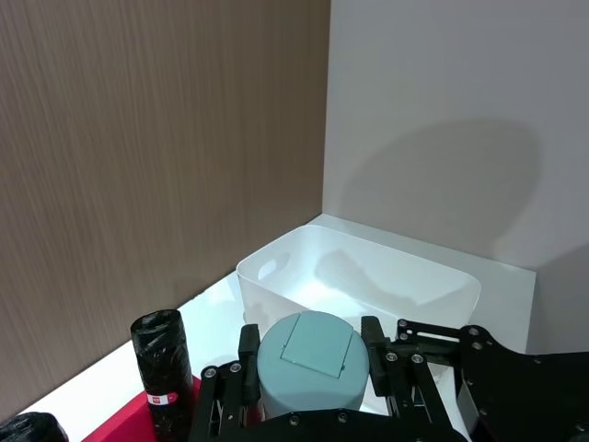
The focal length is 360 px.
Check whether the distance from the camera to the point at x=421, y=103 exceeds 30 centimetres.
yes
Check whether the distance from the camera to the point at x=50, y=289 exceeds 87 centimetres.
no
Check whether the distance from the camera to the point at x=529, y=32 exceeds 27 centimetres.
yes
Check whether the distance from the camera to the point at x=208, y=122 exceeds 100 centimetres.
no
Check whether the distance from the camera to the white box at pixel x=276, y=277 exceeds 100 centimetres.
no
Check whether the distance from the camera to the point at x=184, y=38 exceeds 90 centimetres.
no
